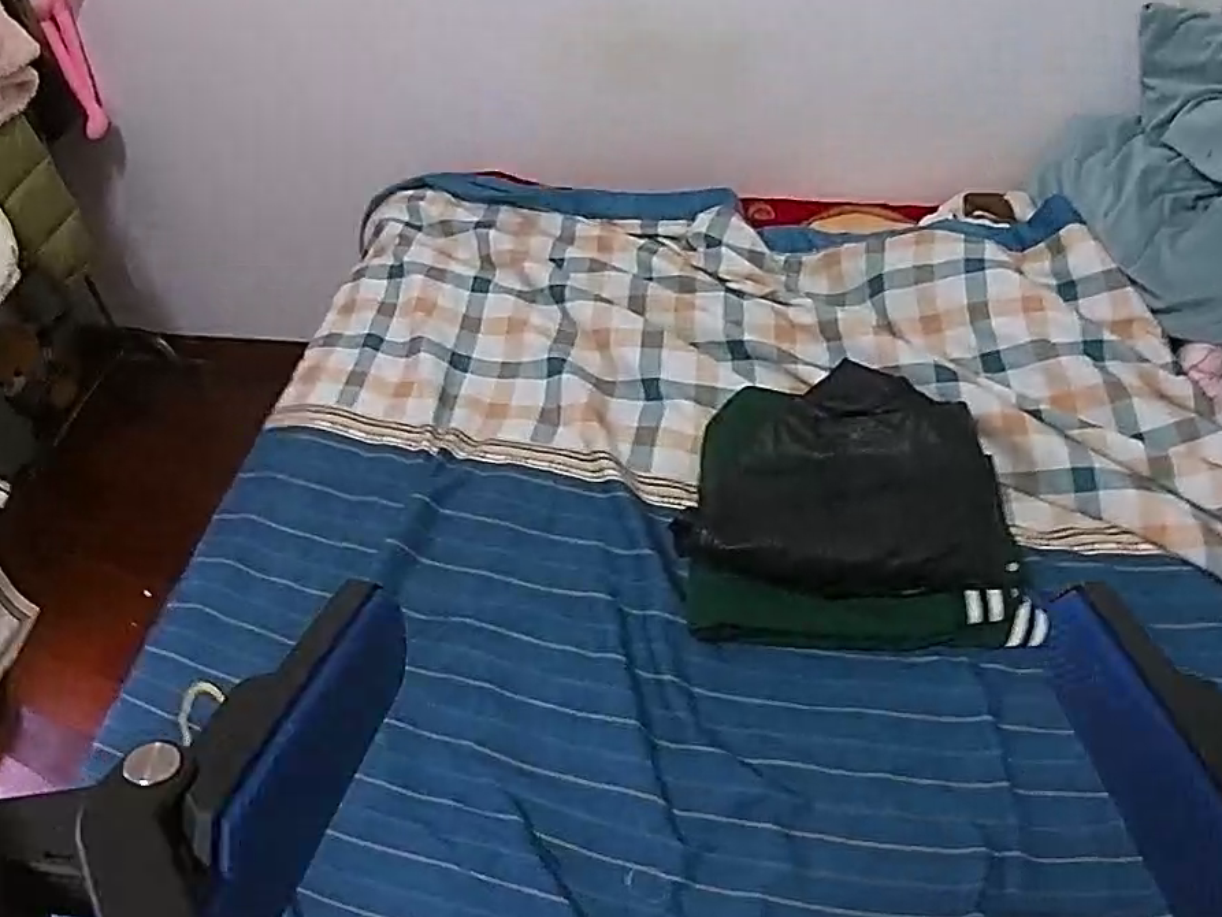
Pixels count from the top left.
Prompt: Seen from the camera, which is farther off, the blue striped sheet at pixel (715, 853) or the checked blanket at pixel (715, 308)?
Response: checked blanket

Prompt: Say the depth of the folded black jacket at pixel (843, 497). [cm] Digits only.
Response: 79.7

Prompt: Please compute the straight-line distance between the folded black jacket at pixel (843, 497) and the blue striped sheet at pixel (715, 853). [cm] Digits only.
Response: 35.5

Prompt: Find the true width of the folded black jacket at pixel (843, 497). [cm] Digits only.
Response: 30.9

